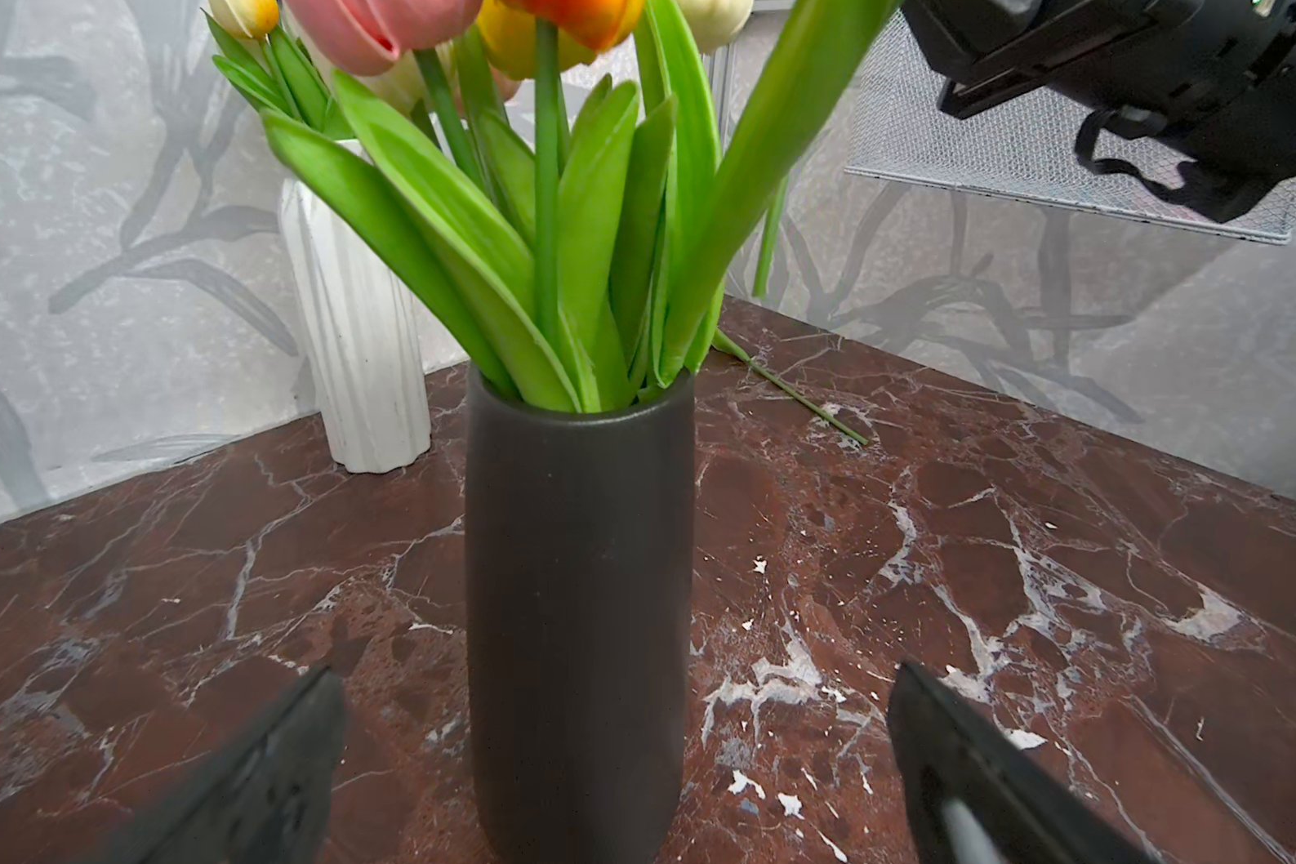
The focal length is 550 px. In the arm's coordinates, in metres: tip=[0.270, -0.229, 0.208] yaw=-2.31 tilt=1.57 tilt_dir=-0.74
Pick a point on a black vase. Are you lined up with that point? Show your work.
Black vase: at (577, 484)
Spot straight below the gripper: below the picture
Offset right in the picture ≈ -0.009 m
Offset up in the picture ≈ 0.058 m
Picture right, in the arm's axes = (cos(yaw), sin(yaw)) = (cos(-2.31), sin(-2.31)) = (-0.674, -0.739)
Picture up, in the arm's axes = (-sin(yaw), cos(yaw)) = (0.739, -0.674)
Move = offset right × picture right + offset up × picture up = -0.009 × (-0.674, -0.739) + 0.058 × (0.739, -0.674) = (0.049, -0.032) m
Goal = tip + move = (0.270, -0.229) + (0.049, -0.032) = (0.319, -0.261) m
Distance to move = √(0.049² + (-0.032)²) = 0.059 m
Lined up (within 0.02 m)? 0.059 ≥ 0.02, so no
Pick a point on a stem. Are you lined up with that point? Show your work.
Stem: at (441, 100)
Spot straight below the gripper: below the picture
Offset right in the picture ≈ -0.038 m
Offset up in the picture ≈ 0.068 m
Picture right, in the arm's axes = (cos(yaw), sin(yaw)) = (cos(-2.31), sin(-2.31)) = (-0.674, -0.739)
Picture up, in the arm's axes = (-sin(yaw), cos(yaw)) = (0.739, -0.674)
Move = offset right × picture right + offset up × picture up = -0.038 × (-0.674, -0.739) + 0.068 × (0.739, -0.674) = (0.076, -0.018) m
Goal = tip + move = (0.270, -0.229) + (0.076, -0.018) = (0.346, -0.247) m
Distance to move = √(0.076² + (-0.018)²) = 0.078 m
Lined up (within 0.02 m)? 0.078 ≥ 0.02, so no
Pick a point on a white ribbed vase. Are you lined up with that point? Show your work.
White ribbed vase: at (359, 305)
Spot straight below the gripper: below the picture
Offset right in the picture ≈ -0.179 m
Offset up in the picture ≈ 0.318 m
Picture right, in the arm's axes = (cos(yaw), sin(yaw)) = (cos(-2.31), sin(-2.31)) = (-0.674, -0.739)
Picture up, in the arm's axes = (-sin(yaw), cos(yaw)) = (0.739, -0.674)
Move = offset right × picture right + offset up × picture up = -0.179 × (-0.674, -0.739) + 0.318 × (0.739, -0.674) = (0.356, -0.082) m
Goal = tip + move = (0.270, -0.229) + (0.356, -0.082) = (0.626, -0.311) m
Distance to move = √(0.356² + (-0.082)²) = 0.365 m
Lined up (within 0.02 m)? 0.365 ≥ 0.02, so no
